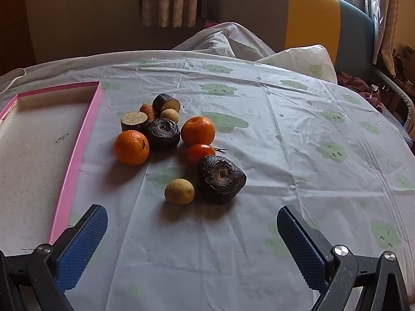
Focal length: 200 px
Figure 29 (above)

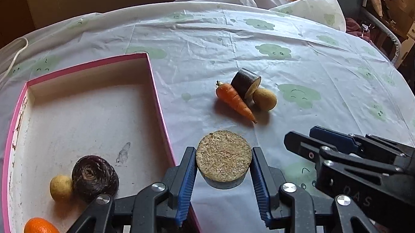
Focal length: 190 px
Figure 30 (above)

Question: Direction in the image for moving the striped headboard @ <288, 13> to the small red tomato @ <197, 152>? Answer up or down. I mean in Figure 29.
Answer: Down

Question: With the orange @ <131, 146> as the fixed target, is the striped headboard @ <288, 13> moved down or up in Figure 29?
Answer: Down

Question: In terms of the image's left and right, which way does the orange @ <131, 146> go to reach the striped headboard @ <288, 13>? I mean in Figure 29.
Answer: Right

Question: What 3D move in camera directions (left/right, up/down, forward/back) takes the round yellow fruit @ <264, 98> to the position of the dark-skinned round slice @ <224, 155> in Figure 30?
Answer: 4.6 cm left, then 3.6 cm down, then 9.3 cm back

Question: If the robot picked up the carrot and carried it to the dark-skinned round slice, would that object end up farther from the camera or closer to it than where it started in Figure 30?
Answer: Closer

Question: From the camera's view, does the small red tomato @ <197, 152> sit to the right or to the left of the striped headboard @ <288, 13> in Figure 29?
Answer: Left

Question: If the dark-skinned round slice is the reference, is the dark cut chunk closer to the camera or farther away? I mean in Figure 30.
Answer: Farther

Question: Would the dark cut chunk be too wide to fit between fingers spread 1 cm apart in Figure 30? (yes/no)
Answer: Yes

